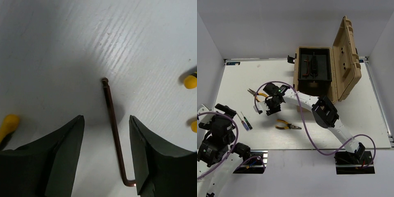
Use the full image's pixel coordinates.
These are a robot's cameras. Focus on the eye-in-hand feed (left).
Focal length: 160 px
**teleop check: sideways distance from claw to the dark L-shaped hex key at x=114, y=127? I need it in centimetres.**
0.8 to the right

